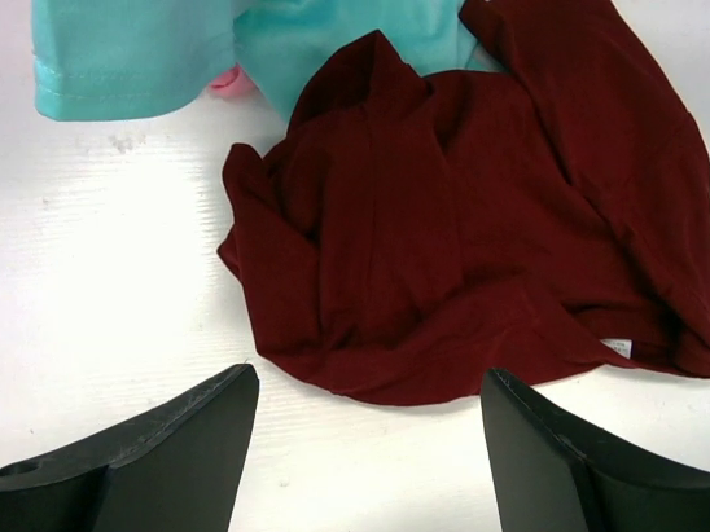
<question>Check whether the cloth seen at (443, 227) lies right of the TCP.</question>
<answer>Yes.</answer>
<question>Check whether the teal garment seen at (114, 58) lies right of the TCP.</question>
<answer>No.</answer>
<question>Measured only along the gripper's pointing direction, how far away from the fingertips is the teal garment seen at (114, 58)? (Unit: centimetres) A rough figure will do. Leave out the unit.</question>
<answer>9</answer>
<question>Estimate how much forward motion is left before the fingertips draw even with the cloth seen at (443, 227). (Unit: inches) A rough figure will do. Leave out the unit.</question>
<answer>6</answer>
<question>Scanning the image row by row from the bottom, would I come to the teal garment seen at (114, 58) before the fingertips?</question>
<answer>No.</answer>
